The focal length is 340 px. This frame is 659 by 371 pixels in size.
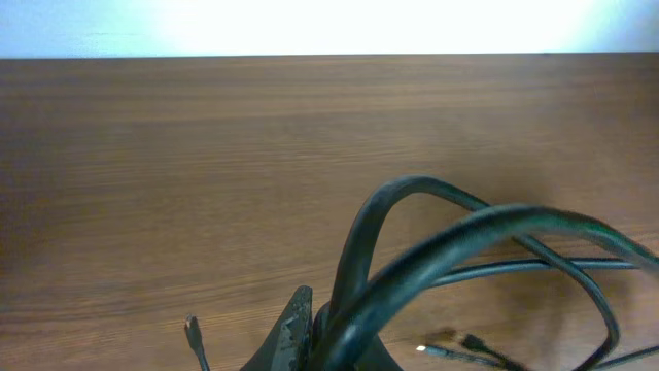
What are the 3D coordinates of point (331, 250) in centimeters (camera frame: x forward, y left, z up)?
(39.5, -0.1, -7.6)

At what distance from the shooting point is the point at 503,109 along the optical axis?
580mm

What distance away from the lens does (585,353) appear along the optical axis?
36.4 cm

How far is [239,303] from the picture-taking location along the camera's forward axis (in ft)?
1.149

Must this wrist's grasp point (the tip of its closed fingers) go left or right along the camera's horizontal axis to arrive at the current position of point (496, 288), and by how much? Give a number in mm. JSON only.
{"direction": "right", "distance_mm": 199}

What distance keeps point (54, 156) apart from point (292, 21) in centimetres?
39.1

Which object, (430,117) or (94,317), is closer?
(94,317)

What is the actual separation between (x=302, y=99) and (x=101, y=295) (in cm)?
36.9

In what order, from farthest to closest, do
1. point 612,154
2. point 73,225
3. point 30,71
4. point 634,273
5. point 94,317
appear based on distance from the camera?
point 612,154, point 30,71, point 634,273, point 73,225, point 94,317

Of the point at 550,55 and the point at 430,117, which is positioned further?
the point at 550,55

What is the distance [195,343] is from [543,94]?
0.688 m

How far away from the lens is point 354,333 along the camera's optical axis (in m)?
0.066

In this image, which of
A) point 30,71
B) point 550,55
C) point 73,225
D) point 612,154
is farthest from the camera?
point 550,55

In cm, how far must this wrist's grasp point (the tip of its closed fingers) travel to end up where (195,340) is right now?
29.0

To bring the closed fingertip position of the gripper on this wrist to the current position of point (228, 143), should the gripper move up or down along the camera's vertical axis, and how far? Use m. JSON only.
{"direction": "up", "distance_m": 0.093}

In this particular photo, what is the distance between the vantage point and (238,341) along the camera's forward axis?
0.330m

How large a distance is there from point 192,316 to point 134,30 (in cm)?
43.7

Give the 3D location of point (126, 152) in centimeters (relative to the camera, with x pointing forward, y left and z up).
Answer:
(43.8, 26.9, 4.5)

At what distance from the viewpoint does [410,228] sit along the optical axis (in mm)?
425

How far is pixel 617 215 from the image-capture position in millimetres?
477

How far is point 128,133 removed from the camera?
0.456 meters

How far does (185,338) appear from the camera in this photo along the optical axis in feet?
1.069

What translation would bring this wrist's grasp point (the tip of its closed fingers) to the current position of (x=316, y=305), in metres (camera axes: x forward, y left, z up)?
(0.263, 0.014, -0.094)

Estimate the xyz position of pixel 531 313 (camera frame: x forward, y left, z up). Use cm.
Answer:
(38.2, -23.2, -14.7)

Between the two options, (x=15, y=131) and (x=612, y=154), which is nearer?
(x=15, y=131)

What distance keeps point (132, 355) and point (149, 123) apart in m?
0.302

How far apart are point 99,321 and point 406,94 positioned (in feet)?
1.710
